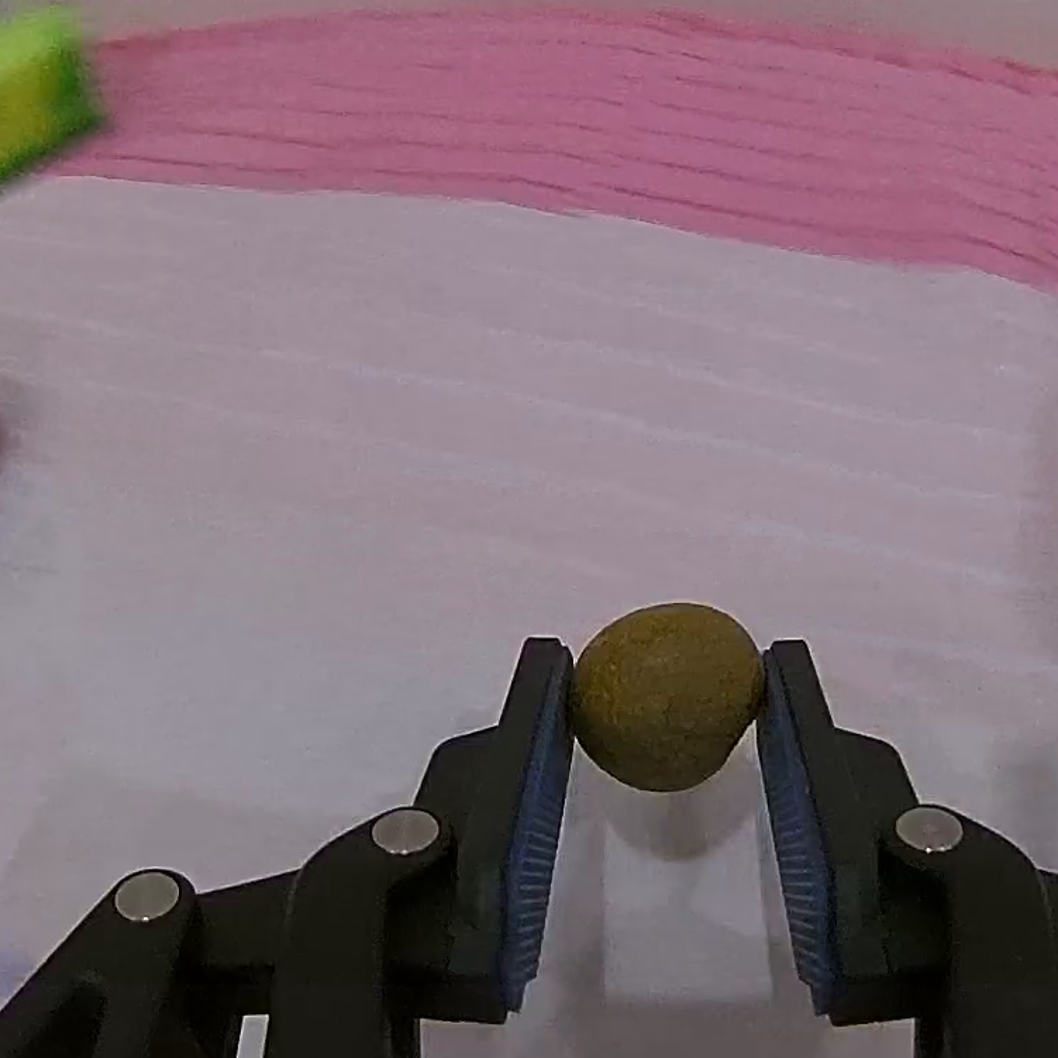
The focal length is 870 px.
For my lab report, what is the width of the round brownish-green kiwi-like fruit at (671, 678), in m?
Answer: Roughly 0.024 metres.
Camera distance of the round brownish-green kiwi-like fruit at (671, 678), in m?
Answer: Depth: 0.105 metres.
